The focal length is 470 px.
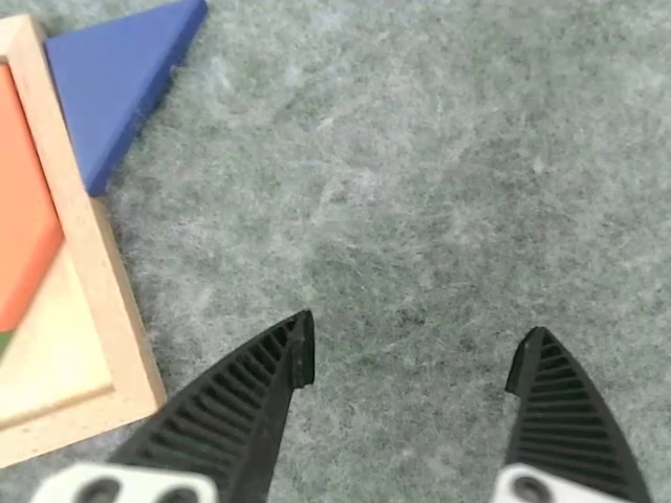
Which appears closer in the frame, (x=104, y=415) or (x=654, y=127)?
(x=104, y=415)

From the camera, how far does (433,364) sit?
0.501 feet

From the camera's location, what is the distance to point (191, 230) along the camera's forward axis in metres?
0.15

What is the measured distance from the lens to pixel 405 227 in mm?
154

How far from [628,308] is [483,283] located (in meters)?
0.05

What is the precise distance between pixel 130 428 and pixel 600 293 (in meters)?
0.15

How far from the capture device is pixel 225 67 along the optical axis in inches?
6.06

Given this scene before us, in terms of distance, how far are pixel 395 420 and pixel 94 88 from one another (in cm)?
13.7

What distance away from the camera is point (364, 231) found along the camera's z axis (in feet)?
0.50

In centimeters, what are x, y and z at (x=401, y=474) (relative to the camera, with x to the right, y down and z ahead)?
(2.2, 7.2, 15.0)

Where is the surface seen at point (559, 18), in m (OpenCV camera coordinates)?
(0.077, -0.076, 0.160)

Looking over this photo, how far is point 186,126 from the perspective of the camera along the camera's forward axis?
6.00 inches

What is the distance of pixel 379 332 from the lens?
152 millimetres

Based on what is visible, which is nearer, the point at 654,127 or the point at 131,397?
the point at 131,397

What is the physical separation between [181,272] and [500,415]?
111 millimetres

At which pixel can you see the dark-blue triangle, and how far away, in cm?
[116,80], 14.3 cm

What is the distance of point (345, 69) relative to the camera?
0.16 m
